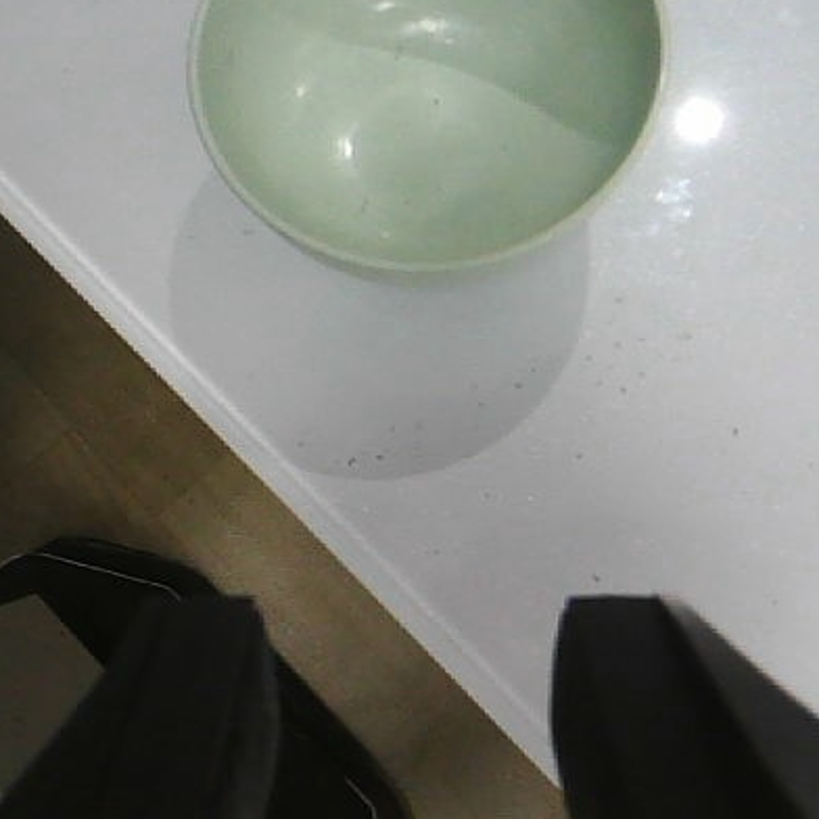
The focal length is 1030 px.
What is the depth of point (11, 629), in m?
0.888
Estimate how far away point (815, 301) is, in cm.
32.4
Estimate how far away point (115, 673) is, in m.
0.096
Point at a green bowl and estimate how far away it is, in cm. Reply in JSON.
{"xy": [420, 92], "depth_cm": 33.5}
